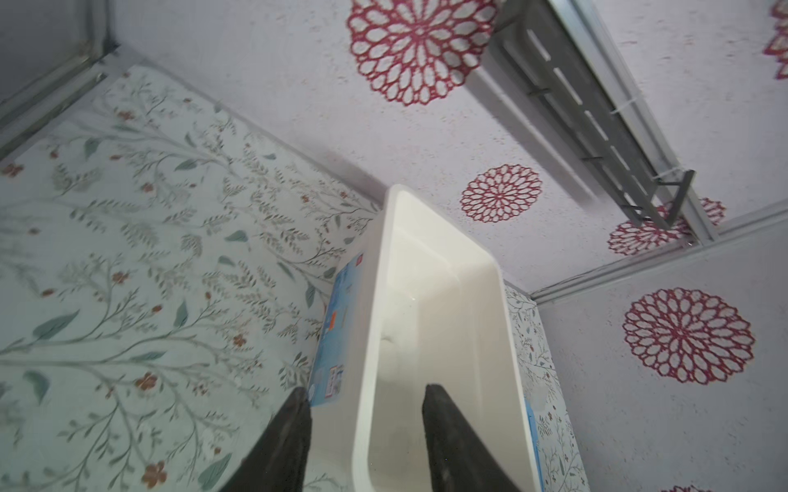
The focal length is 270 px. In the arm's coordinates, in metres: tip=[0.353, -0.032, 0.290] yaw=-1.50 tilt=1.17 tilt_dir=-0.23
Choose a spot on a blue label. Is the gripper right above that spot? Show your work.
Blue label: at (329, 359)
Where the gripper would land: (208, 437)
Gap right in the image ~ 0.094 m
Gap up in the image ~ 0.070 m
Image right, in the arm's axes = (cos(yaw), sin(yaw)) = (cos(-1.50), sin(-1.50)) = (0.071, -0.997)
Image up, in the arm's axes = (-sin(yaw), cos(yaw)) = (0.997, 0.071)
Move = gap right * image right + gap up * image up = 0.094 * (0.071, -0.997) + 0.070 * (0.997, 0.071) = (0.076, -0.089) m
Target = tip + move = (0.353, -0.032) + (0.076, -0.089) = (0.429, -0.121) m
Distance to move = sqrt(0.076**2 + (-0.089)**2) = 0.117 m
Lined up (within 0.02 m)? 0.117 >= 0.02, so no
